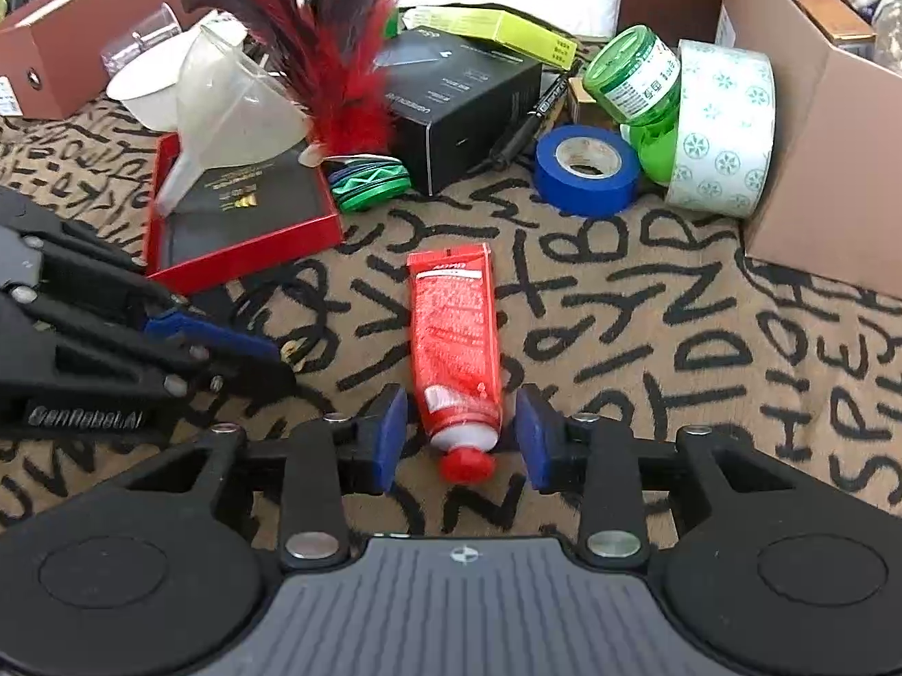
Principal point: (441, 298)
Question: Give three numbers, x, y, z, in mm: the position of the wide patterned tape roll relative to the camera, with axes x forward, y left, z up.
Answer: (202, -116, 64)

Question: Assuming the axes x forward, y left, z up, what is the location of the green jar in mm relative to the camera?
Answer: (208, -76, 88)

Question: Report x, y, z in mm for the red tube, relative to the camera, with axes x forward, y left, z up.
Answer: (182, 2, -22)

